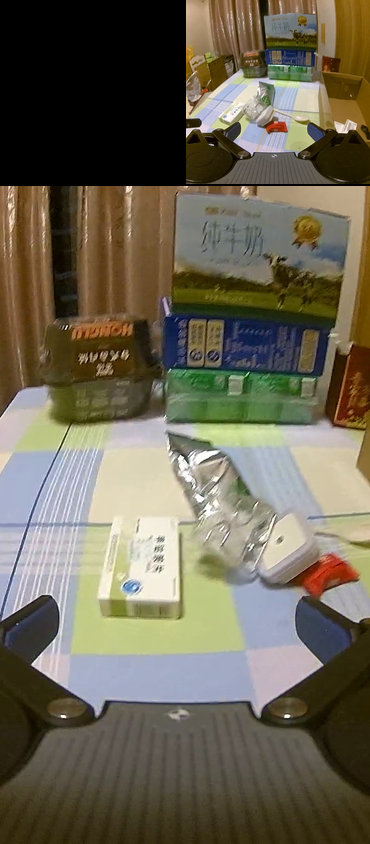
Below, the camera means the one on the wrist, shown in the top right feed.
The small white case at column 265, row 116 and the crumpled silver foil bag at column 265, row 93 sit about 0.138 metres from each other.
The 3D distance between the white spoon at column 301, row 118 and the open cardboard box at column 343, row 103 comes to 0.227 metres.
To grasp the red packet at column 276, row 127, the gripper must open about 0.035 metres.
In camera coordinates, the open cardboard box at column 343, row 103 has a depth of 0.402 metres.
